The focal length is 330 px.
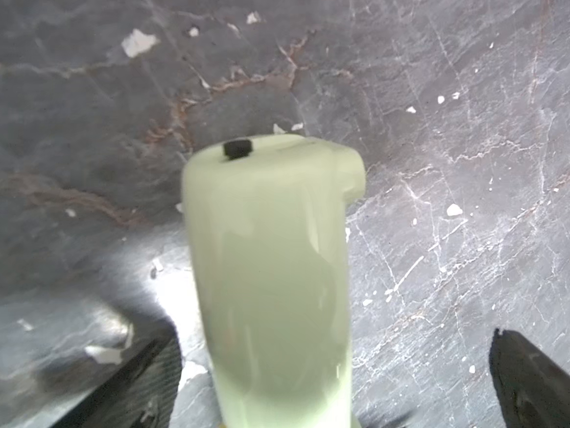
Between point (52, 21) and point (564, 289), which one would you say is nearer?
point (52, 21)

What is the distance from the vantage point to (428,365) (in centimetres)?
15.8

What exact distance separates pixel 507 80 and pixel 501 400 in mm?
100

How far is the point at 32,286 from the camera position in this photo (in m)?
0.085

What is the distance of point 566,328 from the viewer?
20.9 centimetres

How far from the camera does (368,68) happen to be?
89 mm

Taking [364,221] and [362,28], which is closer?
[362,28]

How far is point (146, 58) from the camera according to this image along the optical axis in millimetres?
72

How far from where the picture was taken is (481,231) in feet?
0.444

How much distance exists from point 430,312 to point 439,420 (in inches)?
3.02

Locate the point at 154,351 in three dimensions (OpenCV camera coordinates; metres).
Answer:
(-0.032, 0.032, 0.096)

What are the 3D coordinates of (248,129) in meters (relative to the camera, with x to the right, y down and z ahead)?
(-0.009, -0.021, 0.085)

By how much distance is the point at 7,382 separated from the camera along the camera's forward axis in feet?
0.301

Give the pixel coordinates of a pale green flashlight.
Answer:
(269,296)

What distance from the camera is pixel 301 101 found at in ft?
0.284

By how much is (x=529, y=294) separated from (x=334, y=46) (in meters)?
0.174

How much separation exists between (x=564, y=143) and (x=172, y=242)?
6.71 inches

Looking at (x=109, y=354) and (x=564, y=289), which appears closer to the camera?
(x=109, y=354)
